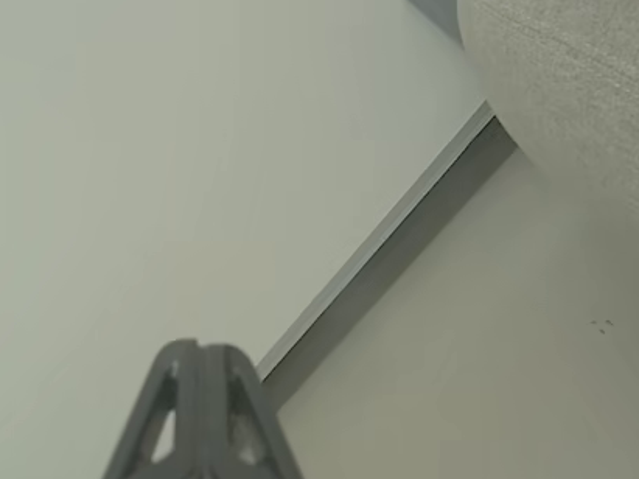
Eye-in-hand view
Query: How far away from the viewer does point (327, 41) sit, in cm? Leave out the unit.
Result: 75.8
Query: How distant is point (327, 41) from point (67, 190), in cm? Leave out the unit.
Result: 29.1
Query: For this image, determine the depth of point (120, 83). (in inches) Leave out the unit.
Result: 28.2
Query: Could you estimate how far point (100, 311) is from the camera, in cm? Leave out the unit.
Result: 81.1
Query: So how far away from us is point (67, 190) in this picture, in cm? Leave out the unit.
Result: 74.4
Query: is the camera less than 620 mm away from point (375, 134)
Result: no
